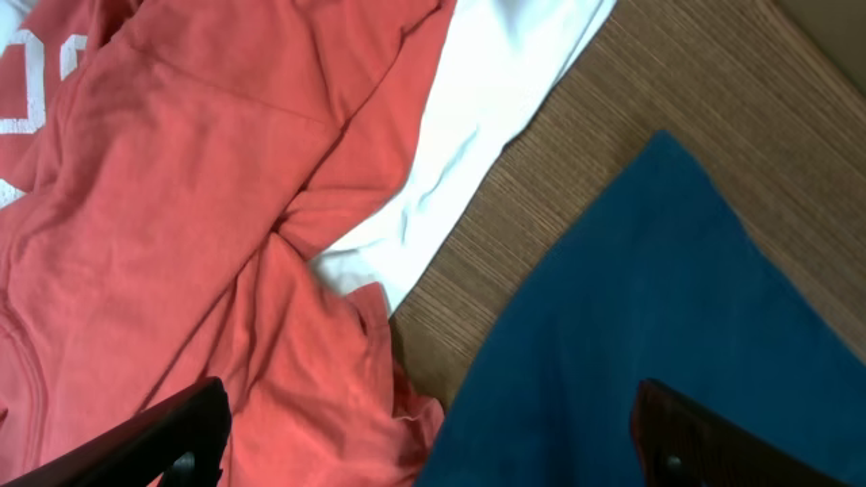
What's the along-axis gap between the gripper tips and the blue cloth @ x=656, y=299? [cm] Roughly is fine. Something like 15 cm.
The blue cloth - right of the hand or not? Write 1 for yes and 0 for no. 1
